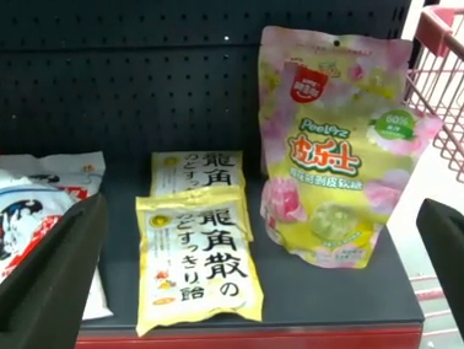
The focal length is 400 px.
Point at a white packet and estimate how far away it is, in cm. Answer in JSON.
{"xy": [12, 207], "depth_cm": 41.9}
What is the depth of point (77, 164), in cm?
53.9
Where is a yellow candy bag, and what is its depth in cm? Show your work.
Position in the image: (199, 274)
Opposite edges: (141, 265), (248, 251)
Size in the image = √((248 - 141)² + (265 - 251)²) = 108 px
Physical size ≈ 11.3 cm
Depth = focal length · physical size / size in the image = 400 · 11.3 / 108 = 41.9 cm
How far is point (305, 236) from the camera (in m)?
0.434
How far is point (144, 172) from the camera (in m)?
0.553
